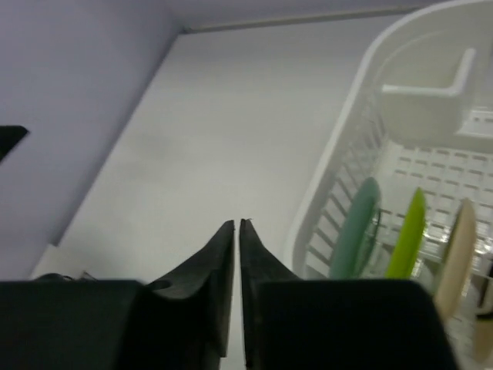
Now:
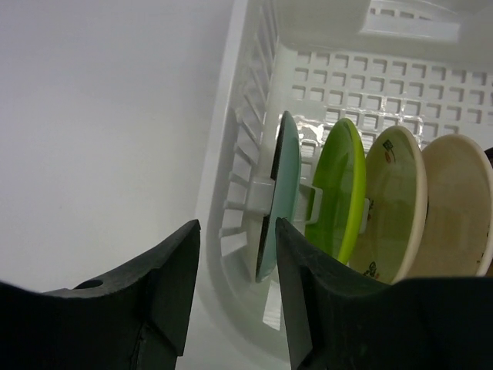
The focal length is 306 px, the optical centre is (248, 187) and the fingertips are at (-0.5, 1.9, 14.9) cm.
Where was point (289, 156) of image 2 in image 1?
[361, 207]
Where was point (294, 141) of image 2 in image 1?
[370, 199]
